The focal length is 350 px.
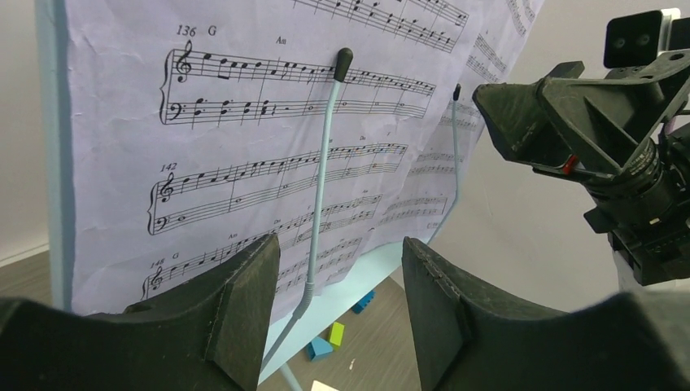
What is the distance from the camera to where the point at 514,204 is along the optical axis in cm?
77.5

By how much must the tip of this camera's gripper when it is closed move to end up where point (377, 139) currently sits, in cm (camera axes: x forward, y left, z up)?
(6.2, -2.3, 5.2)

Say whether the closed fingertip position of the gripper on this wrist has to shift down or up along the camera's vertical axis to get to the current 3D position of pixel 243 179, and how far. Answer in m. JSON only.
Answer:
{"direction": "up", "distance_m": 0.025}

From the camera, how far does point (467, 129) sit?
0.37 meters

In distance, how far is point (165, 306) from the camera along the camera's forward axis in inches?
2.80

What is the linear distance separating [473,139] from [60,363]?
40.8cm

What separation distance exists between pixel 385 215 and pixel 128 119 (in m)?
0.27

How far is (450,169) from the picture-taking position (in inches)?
15.81

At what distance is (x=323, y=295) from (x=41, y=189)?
0.59 metres

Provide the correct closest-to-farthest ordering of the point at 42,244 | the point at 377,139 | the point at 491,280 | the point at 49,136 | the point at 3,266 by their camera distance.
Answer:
the point at 49,136 < the point at 377,139 < the point at 3,266 < the point at 42,244 < the point at 491,280

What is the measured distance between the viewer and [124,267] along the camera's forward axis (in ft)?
0.38

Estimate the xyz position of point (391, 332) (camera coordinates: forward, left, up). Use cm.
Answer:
(84.5, -11.2, -32.9)

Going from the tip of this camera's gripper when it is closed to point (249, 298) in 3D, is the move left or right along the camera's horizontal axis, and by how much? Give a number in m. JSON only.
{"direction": "left", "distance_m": 0.025}

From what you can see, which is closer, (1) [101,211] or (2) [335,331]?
(1) [101,211]

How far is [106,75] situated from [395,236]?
33.2 cm

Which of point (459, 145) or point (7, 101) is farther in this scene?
point (7, 101)

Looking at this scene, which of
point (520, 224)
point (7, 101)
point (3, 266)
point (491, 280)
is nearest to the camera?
point (7, 101)

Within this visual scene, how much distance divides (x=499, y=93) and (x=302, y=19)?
7.92 inches

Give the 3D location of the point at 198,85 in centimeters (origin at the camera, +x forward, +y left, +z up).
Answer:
(10.1, 4.2, 3.2)

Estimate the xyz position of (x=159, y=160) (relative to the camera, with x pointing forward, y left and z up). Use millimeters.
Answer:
(104, 56, 11)

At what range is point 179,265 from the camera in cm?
13.7

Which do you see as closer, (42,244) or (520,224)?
(42,244)

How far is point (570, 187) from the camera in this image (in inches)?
27.60

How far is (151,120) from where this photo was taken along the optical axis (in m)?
0.10

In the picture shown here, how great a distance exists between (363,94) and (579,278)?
797 mm

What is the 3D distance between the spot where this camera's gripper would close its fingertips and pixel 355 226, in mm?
112

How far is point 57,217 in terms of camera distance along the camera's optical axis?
9.1cm
